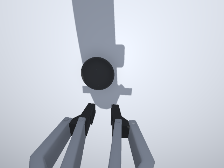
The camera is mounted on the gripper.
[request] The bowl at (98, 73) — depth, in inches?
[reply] It's roughly 9.0 inches from the lens.
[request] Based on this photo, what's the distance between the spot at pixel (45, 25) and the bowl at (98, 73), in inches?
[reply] Straight line: 6.6 inches.
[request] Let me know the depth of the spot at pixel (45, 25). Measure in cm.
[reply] Looks like 20.0 centimeters.
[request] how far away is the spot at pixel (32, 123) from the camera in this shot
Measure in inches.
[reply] The camera is 11.8 inches from the spot at pixel (32, 123).
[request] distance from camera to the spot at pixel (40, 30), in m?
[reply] Close to 0.204 meters.
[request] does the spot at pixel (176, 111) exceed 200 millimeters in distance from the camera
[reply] yes
